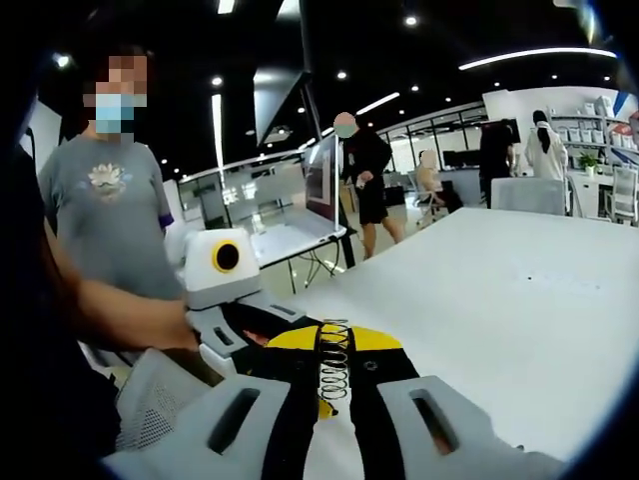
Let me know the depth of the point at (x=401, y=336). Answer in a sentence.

From the lens, the point at (x=401, y=336) is about 13.1 in away.

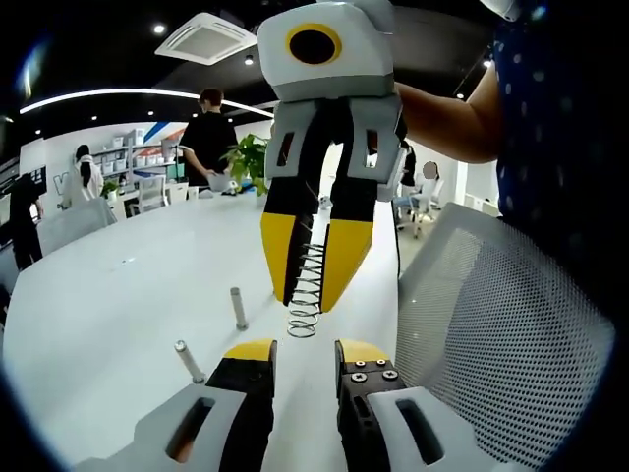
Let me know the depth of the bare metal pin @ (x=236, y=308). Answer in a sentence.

From the lens, the bare metal pin @ (x=236, y=308) is about 8.8 in away.

